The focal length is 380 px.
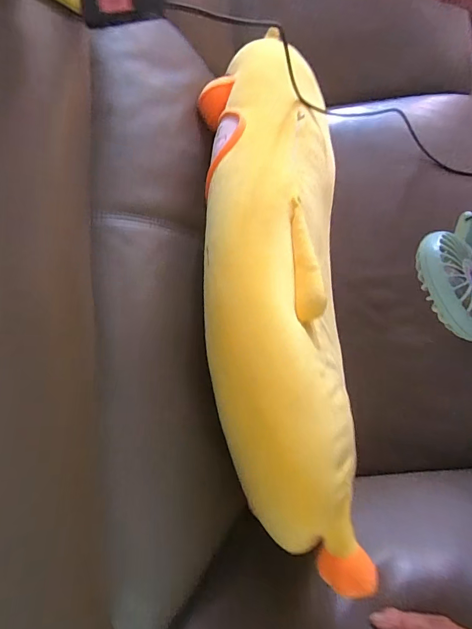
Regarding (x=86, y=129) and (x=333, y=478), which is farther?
(x=86, y=129)

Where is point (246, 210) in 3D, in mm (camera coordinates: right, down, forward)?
(11, -117, 422)

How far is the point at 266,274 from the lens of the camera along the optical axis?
0.413 m

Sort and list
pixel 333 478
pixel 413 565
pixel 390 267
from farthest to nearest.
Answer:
pixel 390 267 → pixel 413 565 → pixel 333 478

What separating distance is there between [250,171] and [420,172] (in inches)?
17.97

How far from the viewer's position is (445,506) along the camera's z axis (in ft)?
2.020

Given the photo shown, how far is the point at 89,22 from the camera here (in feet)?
1.042

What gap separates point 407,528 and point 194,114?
70.6 centimetres

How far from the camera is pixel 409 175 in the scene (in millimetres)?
735

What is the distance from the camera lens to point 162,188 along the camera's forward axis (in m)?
0.515

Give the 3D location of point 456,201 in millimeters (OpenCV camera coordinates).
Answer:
(421, -217, 719)

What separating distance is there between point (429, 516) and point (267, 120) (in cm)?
64.5

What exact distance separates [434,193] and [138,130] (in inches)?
22.04

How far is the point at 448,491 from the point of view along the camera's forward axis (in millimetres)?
643

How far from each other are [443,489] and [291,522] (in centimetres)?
42.4

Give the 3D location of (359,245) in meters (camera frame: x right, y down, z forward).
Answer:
(0.231, -0.130, 0.708)

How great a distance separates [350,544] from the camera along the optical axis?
1.259ft

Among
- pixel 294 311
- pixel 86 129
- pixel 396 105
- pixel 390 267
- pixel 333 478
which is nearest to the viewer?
pixel 333 478

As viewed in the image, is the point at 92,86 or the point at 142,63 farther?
the point at 142,63

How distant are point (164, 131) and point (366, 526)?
656 mm

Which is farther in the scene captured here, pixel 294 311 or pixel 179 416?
pixel 179 416

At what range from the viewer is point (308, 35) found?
78.6cm

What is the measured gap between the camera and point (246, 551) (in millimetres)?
533
